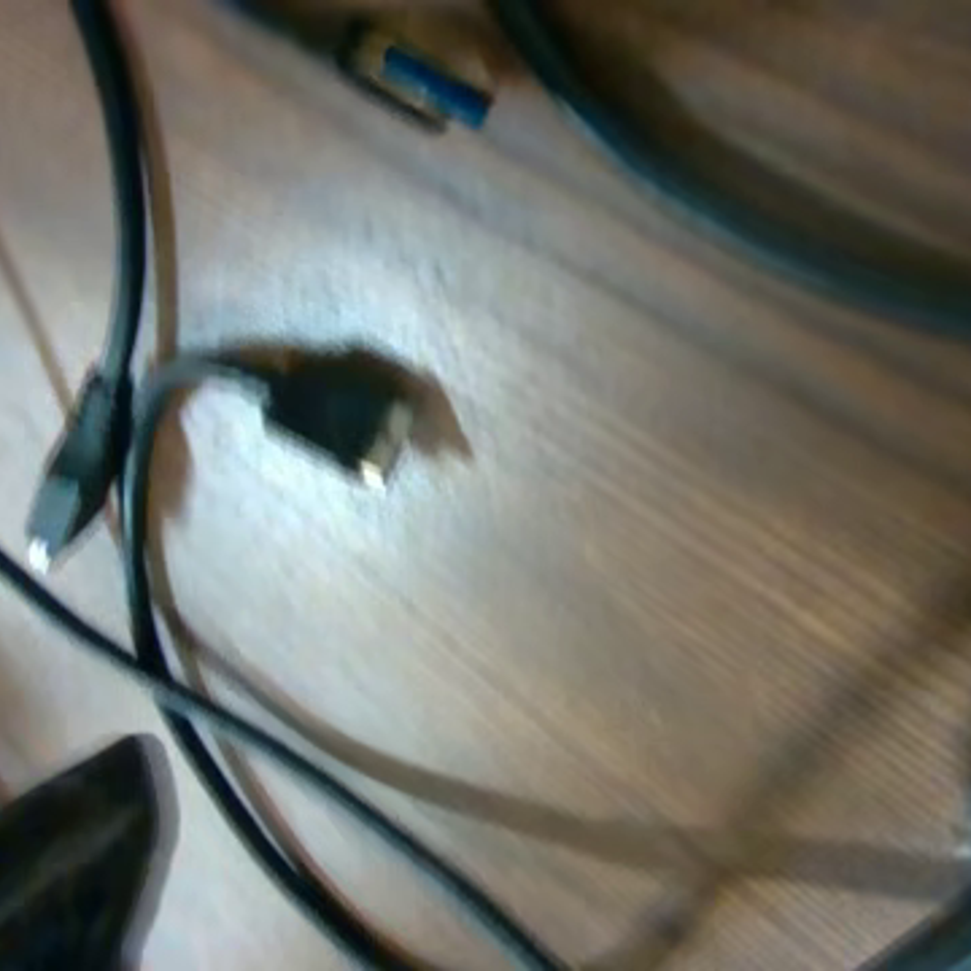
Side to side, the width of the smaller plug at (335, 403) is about 1.8 centimetres.
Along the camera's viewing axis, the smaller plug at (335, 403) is 14.4 centimetres out.
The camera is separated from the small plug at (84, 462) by 20.0 centimetres.
